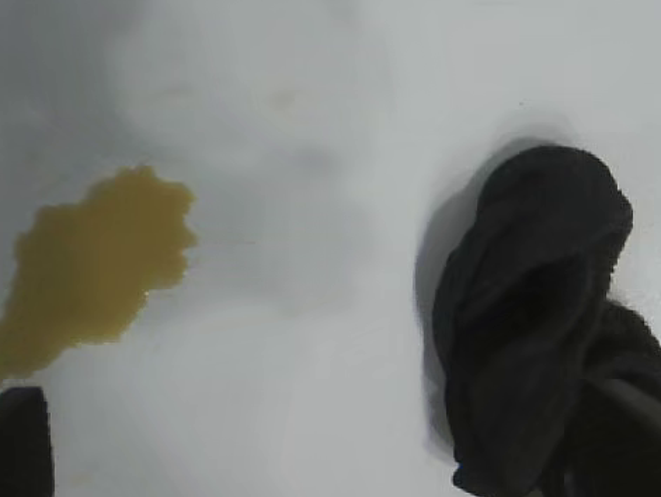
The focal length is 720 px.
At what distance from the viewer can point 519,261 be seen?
0.225 m

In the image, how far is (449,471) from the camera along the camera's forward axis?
0.262 m

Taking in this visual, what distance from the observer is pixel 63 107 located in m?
0.279

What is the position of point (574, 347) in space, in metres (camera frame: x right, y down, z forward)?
(0.075, 0.030, 0.226)

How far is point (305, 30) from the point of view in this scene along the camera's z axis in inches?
10.33

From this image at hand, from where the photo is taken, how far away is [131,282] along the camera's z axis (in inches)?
10.88

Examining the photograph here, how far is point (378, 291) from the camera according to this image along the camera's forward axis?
26.3 centimetres

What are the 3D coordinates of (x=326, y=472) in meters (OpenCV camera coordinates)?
(-0.002, 0.083, 0.267)

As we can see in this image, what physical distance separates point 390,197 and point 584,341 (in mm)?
81

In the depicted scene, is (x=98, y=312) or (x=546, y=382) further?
(x=98, y=312)

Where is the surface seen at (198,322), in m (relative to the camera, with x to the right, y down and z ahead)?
(-0.050, 0.028, 0.273)

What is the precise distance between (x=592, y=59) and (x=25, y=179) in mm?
214

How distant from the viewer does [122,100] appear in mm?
277

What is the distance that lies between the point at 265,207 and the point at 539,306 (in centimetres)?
10.3

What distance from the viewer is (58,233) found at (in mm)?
280

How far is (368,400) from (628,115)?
13.3 cm

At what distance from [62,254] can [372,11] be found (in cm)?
15.0

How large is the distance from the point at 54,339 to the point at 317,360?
0.105 m

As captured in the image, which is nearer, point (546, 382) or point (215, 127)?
point (546, 382)

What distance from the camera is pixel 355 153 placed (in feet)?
0.856
